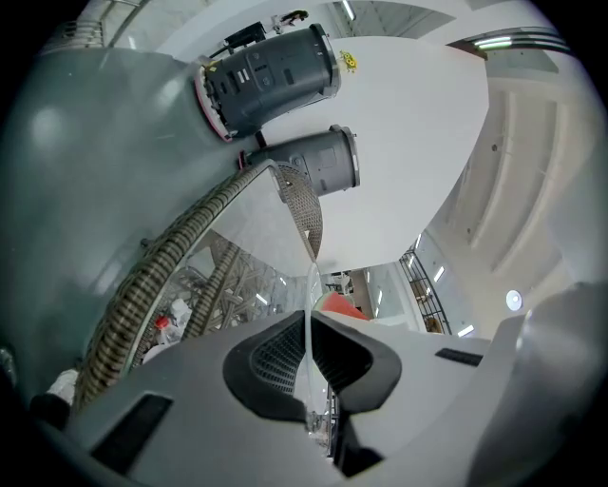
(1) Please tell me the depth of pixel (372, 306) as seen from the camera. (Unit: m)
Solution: 5.97 metres
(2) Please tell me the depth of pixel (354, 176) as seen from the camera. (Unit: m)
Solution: 1.08 metres
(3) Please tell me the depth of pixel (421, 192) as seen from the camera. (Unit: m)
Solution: 1.79 metres
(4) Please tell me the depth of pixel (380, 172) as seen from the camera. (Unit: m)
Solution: 1.68 metres
